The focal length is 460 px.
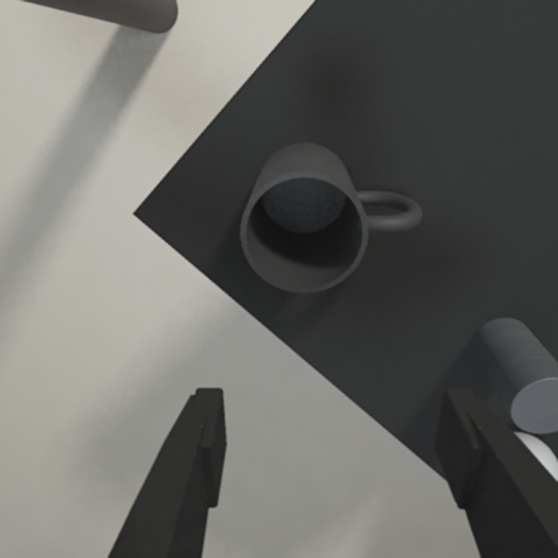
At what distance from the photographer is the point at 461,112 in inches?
11.98

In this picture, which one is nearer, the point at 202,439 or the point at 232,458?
the point at 202,439

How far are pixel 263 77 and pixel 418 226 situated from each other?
15.0 cm

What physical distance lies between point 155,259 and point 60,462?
2.645 ft

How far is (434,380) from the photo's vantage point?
392mm

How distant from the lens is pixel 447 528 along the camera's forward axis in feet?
4.987

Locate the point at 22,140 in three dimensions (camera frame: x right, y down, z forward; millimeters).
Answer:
(-589, -317, 1063)

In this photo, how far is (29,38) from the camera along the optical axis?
0.974 metres

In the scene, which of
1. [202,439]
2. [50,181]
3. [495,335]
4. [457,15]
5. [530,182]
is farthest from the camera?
[50,181]

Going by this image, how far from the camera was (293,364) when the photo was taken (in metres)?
1.282

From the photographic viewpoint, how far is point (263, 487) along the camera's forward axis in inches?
58.36

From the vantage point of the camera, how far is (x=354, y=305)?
36.7cm

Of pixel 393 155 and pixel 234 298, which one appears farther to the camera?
pixel 234 298

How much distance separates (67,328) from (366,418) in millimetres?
880

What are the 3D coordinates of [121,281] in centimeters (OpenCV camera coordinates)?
(-41.0, 0.6, 120.1)

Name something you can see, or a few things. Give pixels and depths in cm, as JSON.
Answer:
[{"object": "cylinder", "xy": [519, 373], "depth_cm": 30.8}, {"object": "mug", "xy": [314, 219], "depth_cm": 33.5}]

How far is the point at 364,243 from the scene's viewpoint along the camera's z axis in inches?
9.52

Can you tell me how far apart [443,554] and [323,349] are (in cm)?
156.7
